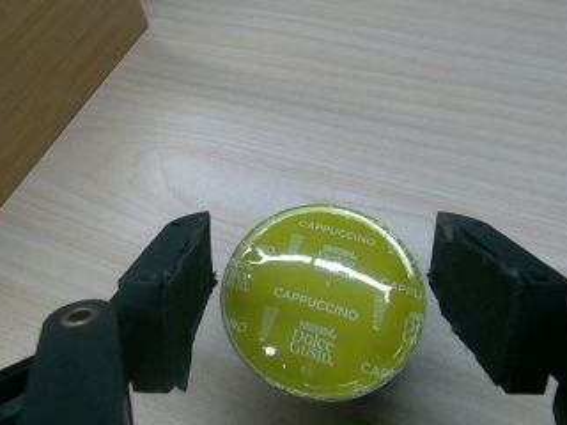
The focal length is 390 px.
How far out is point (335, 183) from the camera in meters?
0.16

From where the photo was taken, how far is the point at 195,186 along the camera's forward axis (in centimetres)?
16.4

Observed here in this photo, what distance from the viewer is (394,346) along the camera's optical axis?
7.7cm

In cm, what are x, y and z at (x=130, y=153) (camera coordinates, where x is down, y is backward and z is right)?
(-2.7, -17.5, -7.0)

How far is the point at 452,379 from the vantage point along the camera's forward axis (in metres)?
0.12

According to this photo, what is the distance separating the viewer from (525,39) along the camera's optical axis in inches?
8.05

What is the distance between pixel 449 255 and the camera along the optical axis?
86mm

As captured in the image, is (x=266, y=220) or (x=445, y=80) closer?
(x=266, y=220)

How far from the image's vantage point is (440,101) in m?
0.18

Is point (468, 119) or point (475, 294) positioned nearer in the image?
point (475, 294)

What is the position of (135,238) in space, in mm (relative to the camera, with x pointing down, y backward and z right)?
(10, -153, -58)

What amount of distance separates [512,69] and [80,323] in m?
0.22

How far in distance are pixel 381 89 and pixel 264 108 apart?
0.192 feet

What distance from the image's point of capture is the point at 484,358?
0.07m

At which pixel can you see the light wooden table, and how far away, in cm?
(465, 115), 17.7 cm

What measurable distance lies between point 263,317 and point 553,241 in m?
0.12

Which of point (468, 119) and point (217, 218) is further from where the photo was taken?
point (468, 119)

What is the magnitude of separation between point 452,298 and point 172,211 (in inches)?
4.42
